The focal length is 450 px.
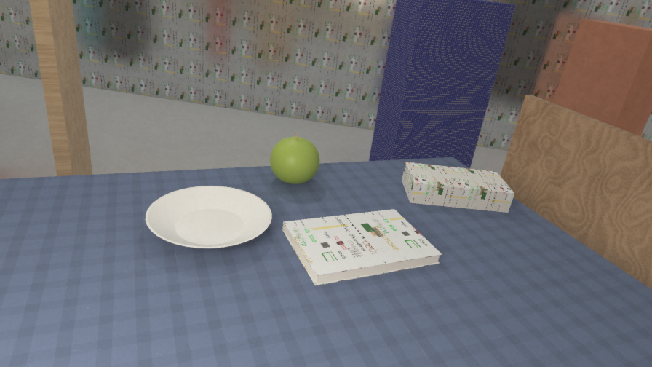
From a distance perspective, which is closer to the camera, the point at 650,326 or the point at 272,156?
the point at 650,326

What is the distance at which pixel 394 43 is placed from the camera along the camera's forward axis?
7.468 feet

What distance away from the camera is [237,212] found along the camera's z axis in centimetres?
65.3

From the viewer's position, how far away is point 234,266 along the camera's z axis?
55.0 centimetres

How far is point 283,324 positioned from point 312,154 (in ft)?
1.088

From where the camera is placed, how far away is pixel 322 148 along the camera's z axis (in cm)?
287.0

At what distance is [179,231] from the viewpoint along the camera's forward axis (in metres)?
0.595

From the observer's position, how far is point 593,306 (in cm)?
56.2

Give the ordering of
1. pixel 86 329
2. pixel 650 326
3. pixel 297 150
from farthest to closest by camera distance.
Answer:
pixel 297 150
pixel 650 326
pixel 86 329

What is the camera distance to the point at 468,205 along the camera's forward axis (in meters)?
0.762

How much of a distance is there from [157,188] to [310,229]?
26.3cm

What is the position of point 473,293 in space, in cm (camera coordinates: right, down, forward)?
(18.2, 13.6, 55.6)

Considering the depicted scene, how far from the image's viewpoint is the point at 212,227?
0.613 metres

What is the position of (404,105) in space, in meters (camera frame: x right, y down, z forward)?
(0.392, -0.388, 2.249)

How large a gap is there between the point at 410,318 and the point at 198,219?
0.317 m

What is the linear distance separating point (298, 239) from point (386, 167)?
348mm

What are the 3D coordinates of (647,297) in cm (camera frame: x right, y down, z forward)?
(42.4, 15.0, 59.3)

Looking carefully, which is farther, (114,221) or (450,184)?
(450,184)

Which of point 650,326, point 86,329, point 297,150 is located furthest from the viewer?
point 297,150

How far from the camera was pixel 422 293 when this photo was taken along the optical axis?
54.6 cm

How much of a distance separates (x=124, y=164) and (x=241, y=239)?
2008 mm

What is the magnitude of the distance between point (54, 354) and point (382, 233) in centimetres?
40.4
